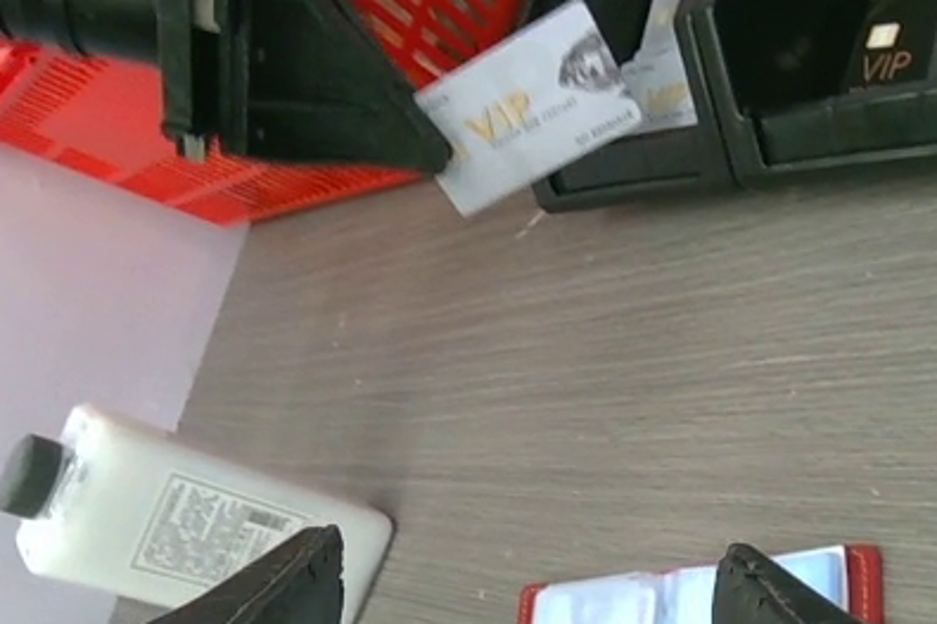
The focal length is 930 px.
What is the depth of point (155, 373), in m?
0.83
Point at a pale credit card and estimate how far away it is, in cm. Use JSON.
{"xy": [539, 100], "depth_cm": 35.5}
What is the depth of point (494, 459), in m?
0.45
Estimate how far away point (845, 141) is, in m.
0.31
